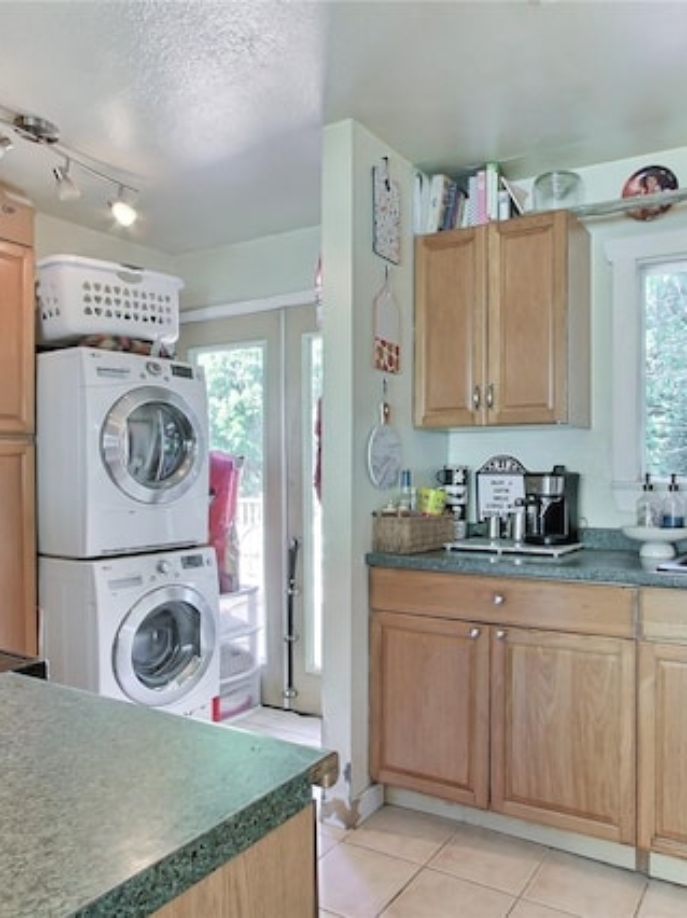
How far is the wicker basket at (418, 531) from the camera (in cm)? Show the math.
Edges: (371, 533), (455, 534)
Actual span ≈ 30.7 cm
Span in the image = √((455 - 371)² + (534 - 533)²) = 84 px
Focal length ≈ 650 px
Depth = focal length · actual span / span in the image = 650 · 30.7 / 84 = 237.6 cm
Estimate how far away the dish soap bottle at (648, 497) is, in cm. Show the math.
Edges: (647, 472), (647, 528)
Actual span ≈ 20.8 cm
Span in the image = 528 - 472 = 56 px
Depth = focal length · actual span / span in the image = 650 · 20.8 / 56 = 241.4 cm
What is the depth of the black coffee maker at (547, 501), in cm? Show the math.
Edges: (554, 466), (554, 545)
Actual span ≈ 30.7 cm
Span in the image = 545 - 466 = 79 px
Depth = focal length · actual span / span in the image = 650 · 30.7 / 79 = 252.6 cm
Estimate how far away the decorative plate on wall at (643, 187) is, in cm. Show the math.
Edges: (621, 188), (678, 188)
Actual span ≈ 21.6 cm
Span in the image = 678 - 621 = 57 px
Depth = focal length · actual span / span in the image = 650 · 21.6 / 57 = 246.3 cm
